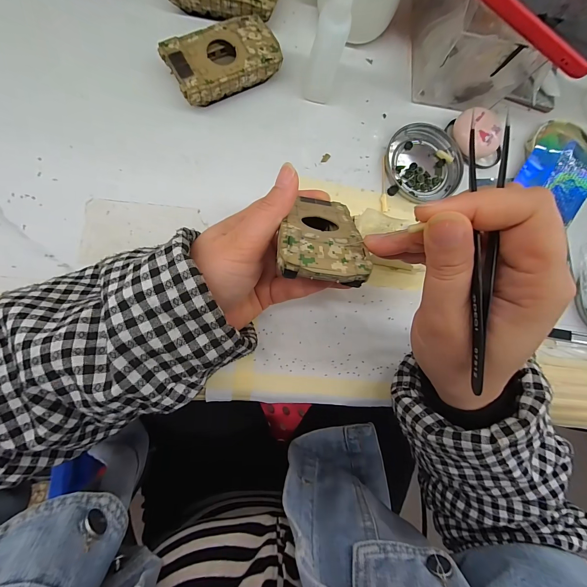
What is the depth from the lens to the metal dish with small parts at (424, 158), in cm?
27.6
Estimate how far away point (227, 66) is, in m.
0.232
